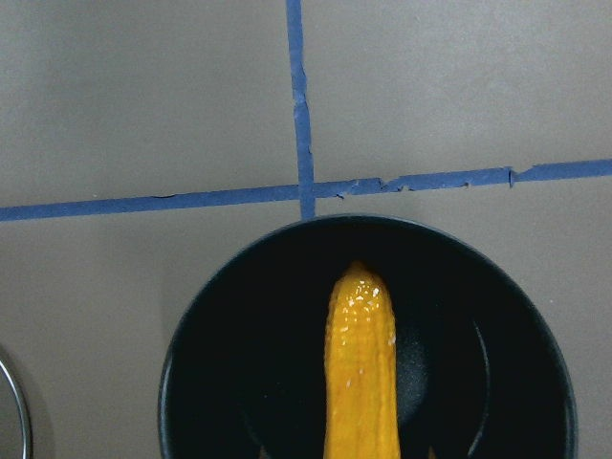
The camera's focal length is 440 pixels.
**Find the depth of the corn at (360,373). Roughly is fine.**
9in.

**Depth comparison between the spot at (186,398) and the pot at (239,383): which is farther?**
The pot at (239,383).

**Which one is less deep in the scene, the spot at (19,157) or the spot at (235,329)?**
The spot at (235,329).

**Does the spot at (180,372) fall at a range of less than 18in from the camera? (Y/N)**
Y.

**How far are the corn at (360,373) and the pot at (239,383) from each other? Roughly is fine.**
3in.

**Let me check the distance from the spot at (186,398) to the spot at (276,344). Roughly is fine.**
3in.

